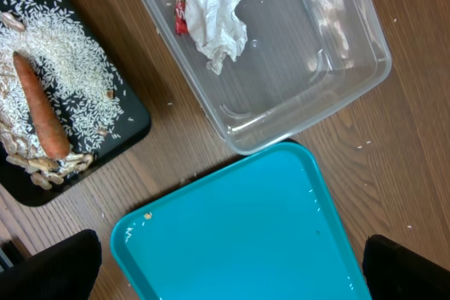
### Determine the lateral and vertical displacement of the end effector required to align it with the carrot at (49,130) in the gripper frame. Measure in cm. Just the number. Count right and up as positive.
-20.9, -4.7

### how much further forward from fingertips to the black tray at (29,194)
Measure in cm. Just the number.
20.5

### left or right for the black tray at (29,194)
left

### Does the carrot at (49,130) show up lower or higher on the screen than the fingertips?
Higher.

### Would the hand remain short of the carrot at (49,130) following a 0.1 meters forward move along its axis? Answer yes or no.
Yes.

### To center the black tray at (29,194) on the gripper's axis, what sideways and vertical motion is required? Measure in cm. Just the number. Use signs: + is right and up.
-25.1, -12.7

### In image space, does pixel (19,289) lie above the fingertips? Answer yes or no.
No.

